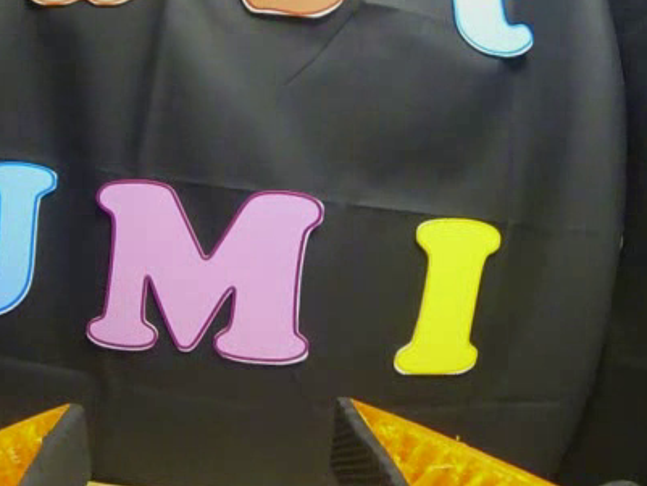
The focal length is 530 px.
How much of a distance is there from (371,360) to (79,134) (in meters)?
0.429

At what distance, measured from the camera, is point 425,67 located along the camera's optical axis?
1.847 ft

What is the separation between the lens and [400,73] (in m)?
0.558

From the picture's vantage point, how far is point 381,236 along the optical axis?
0.562 m

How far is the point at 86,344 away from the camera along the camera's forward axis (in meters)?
0.514

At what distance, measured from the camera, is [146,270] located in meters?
0.513

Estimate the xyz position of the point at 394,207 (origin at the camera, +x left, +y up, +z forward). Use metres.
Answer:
(-0.079, 0.042, 0.563)

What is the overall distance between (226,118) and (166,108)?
0.065m

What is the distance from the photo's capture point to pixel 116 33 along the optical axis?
0.493 metres

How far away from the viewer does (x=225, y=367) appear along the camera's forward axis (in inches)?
21.21

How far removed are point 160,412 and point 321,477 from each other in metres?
0.217

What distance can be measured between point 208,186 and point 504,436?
51.8cm

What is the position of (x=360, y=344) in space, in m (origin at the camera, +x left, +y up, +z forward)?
(-0.044, -0.127, 0.564)

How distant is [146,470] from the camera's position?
1.748ft

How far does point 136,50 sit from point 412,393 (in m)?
0.542

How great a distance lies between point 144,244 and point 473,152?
386 millimetres

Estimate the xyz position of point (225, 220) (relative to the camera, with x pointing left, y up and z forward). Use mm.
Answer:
(101, 26, 525)

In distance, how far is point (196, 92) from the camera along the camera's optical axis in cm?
51.1
